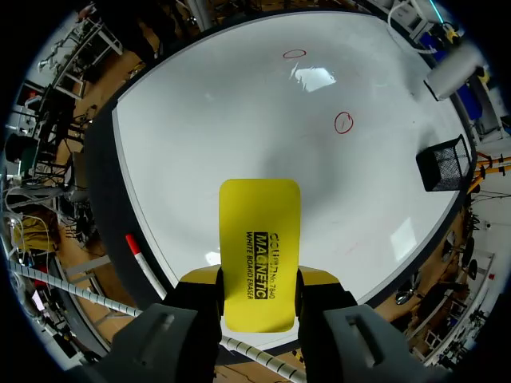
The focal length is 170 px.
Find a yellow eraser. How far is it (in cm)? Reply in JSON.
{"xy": [259, 230], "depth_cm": 9.1}
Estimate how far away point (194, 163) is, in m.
0.22
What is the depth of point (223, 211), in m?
0.09
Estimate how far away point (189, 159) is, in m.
0.22
